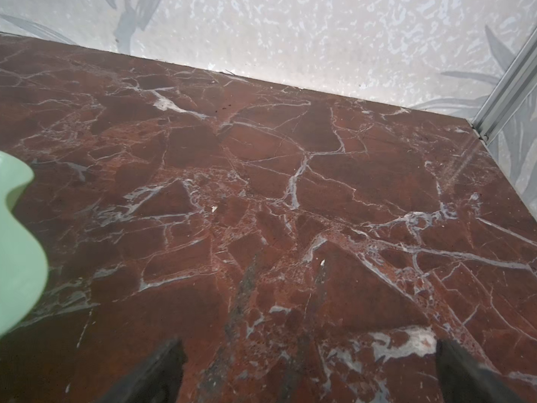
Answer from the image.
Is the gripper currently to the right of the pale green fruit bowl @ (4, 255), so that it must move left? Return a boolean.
True
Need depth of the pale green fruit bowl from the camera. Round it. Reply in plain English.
11cm or so.
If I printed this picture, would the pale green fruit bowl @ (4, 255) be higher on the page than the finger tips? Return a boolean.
True.
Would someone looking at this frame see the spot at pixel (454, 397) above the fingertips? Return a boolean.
False.
